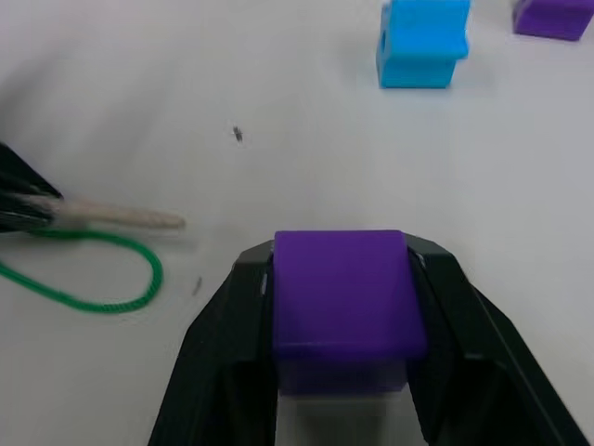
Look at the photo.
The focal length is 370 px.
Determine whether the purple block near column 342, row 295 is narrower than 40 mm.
Yes
